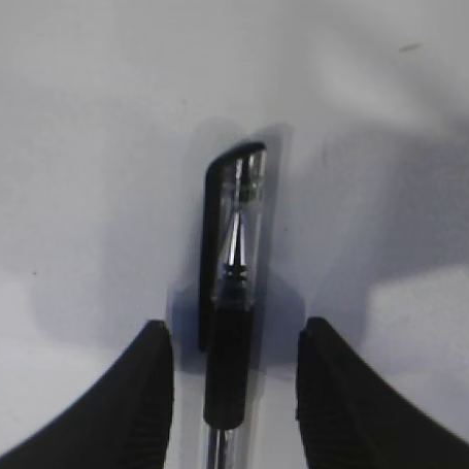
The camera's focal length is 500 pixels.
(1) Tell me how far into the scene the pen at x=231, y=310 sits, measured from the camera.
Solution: Roughly 11.7cm from the viewpoint.
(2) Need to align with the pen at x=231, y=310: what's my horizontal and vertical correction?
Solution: Adjust 0.0cm to the right and 0.7cm up.
